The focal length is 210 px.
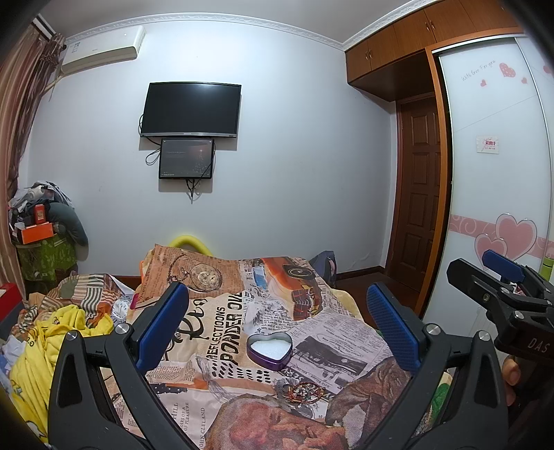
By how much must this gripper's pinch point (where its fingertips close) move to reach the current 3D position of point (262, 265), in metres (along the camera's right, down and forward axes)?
(-0.070, 0.168, 0.879)

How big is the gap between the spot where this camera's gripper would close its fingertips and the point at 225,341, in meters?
0.38

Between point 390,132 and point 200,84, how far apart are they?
2.03m

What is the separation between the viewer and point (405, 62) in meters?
1.07

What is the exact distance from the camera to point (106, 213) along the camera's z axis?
4.086 ft

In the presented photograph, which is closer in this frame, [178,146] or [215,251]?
[178,146]

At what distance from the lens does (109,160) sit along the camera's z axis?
1188mm

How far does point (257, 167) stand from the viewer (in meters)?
1.61

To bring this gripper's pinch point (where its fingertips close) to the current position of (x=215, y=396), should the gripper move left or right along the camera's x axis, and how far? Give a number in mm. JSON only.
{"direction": "left", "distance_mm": 98}

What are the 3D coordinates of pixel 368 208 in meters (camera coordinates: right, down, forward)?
(0.955, -0.152, 2.085)

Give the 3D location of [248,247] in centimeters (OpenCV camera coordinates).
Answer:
(-23.4, 19.9, 170.7)

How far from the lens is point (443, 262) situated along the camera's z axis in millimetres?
1015

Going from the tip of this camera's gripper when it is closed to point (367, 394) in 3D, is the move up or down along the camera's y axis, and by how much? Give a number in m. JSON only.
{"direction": "down", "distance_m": 0.275}

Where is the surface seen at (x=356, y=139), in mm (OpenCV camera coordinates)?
(774, -827, 1887)

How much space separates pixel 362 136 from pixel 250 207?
4.386ft

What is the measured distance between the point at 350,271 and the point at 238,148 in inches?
65.27

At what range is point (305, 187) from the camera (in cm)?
178.7

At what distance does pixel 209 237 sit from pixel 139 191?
659 mm

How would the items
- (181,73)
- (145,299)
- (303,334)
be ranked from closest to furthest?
(303,334) → (145,299) → (181,73)

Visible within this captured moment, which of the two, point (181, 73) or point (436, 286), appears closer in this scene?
point (436, 286)

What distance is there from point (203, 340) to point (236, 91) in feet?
5.27

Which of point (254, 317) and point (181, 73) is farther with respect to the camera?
point (181, 73)

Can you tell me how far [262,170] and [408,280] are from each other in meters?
1.81

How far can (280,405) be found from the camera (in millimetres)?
251

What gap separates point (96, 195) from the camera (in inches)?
46.77

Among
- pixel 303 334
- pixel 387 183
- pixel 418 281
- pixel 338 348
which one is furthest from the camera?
pixel 387 183

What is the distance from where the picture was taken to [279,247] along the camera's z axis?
180.3 centimetres
